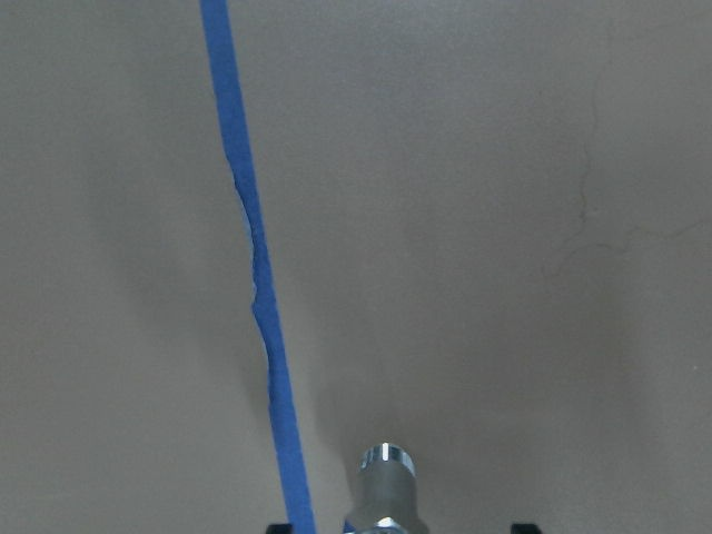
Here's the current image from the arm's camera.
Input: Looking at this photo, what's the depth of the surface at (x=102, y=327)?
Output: 20.0 centimetres
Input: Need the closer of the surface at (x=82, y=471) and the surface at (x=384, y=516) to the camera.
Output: The surface at (x=384, y=516)
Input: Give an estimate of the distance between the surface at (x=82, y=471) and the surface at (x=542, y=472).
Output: 17.9 centimetres
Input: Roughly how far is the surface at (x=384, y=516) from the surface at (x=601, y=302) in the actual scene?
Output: 10.7 centimetres
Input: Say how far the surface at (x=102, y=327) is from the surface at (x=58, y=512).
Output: 7.8 centimetres
